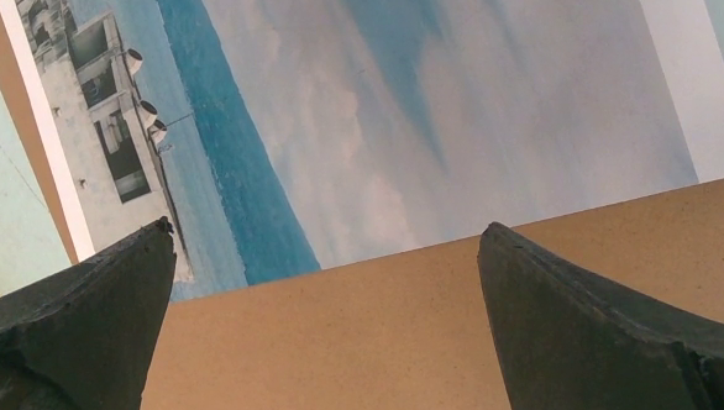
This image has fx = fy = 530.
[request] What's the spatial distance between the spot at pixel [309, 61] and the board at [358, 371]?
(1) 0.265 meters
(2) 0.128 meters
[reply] 2
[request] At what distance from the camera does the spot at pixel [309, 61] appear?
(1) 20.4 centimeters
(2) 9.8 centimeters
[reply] 1
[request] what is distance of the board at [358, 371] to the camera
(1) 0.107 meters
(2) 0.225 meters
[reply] 2
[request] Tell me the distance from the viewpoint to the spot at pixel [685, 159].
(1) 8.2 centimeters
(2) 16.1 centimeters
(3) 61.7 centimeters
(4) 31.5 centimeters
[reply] 2
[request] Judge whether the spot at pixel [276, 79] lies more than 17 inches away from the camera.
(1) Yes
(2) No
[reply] 2
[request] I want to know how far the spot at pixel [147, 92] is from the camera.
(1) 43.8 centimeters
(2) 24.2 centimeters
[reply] 2
